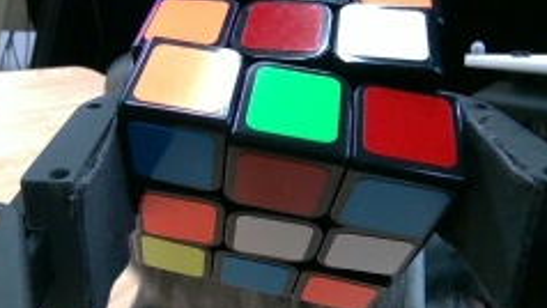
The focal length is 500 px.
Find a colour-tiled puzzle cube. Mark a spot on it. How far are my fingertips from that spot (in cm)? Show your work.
Where the fingertips would meet: pixel (271, 152), depth ≈ 11.4 cm
Colour-tiled puzzle cube: pixel (288, 118), depth ≈ 8.6 cm
Forward = object depth - fingertip depth = 8.6 - 11.4 = -2.8 cm
Right of the fingertips ≈ 0.1 cm
Down from the fingertips ≈ -0.8 cm
Straight-line distance = sqrt(forward^2 + right^2 + down^2) = sqrt((-2.8)^2 + 0.1^2 + (-0.8)^2) = 2.9 cm
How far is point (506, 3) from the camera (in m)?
1.122
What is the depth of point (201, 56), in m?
0.096
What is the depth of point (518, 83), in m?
0.221
